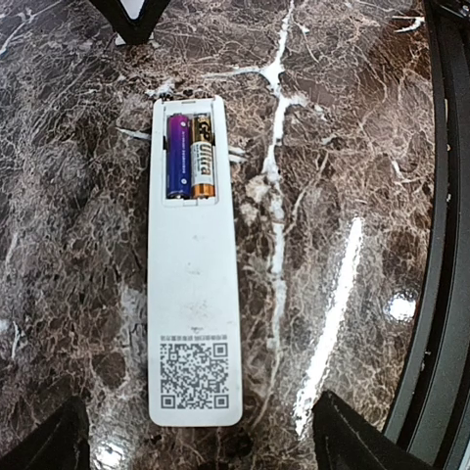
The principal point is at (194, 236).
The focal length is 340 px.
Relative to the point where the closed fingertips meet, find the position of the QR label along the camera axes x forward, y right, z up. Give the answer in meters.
(0.025, -0.002, 0.006)
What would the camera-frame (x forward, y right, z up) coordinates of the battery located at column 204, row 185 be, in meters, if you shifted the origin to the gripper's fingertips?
(0.050, 0.002, 0.076)
